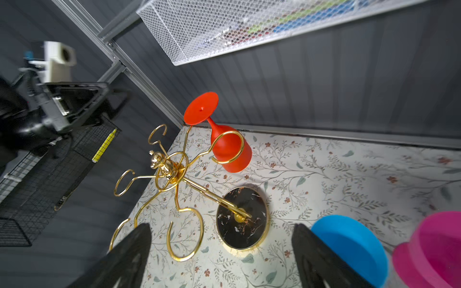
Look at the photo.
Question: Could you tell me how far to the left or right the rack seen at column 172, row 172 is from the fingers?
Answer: left by 0.075 meters

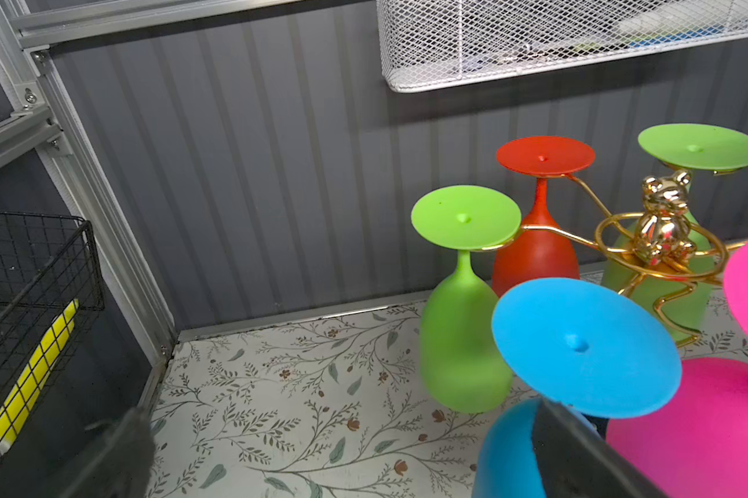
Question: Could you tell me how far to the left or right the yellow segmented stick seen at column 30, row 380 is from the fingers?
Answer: left by 0.205 meters

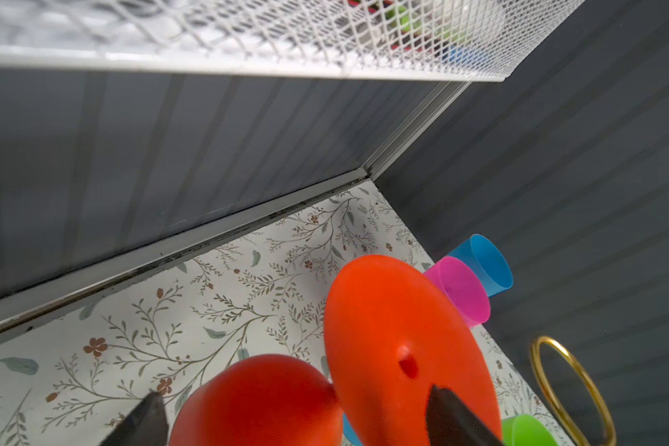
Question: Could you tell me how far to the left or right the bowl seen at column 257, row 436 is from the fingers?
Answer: left by 0.016 meters

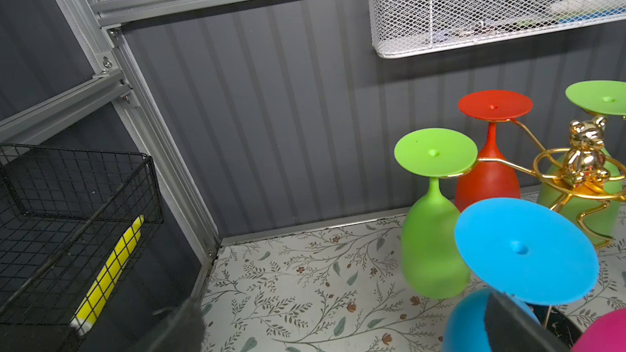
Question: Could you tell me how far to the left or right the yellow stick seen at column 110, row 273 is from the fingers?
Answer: left by 0.206 meters

